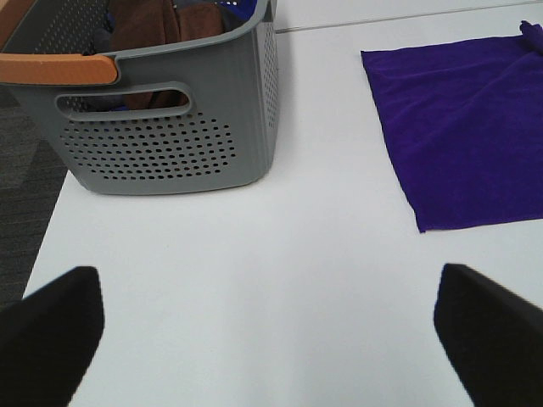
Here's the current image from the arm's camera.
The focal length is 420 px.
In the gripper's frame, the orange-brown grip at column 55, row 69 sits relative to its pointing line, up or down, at 4 cm up.
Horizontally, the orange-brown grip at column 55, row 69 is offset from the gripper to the left.
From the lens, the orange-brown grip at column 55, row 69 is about 33 cm away.
